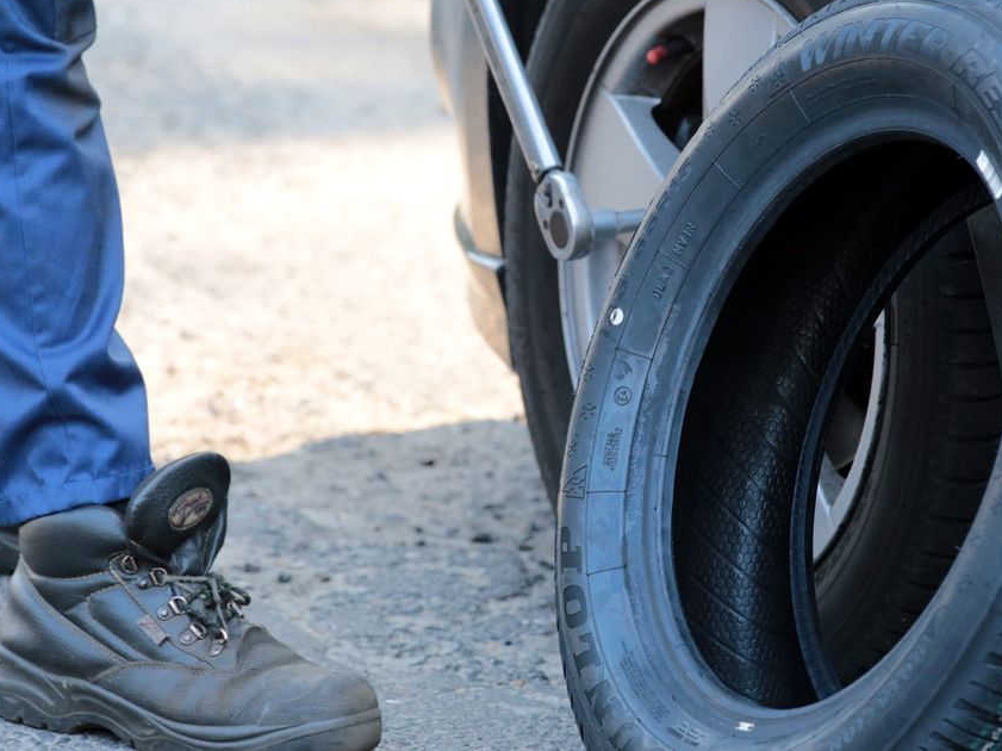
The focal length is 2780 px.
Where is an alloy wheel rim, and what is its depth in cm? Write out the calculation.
Pixel: (648, 149)
Opposite edges: (635, 7), (817, 556)
Size in the image = √((817 - 635)² + (556 - 7)²) = 578 px
Physical size ≈ 46.5 cm
Depth = focal length · physical size / size in the image = 2780 · 46.5 / 578 = 223.7 cm
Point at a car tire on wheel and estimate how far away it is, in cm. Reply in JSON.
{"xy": [632, 4], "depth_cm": 221.3}
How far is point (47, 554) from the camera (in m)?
2.054
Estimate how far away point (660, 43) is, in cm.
222.5
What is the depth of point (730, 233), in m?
1.894
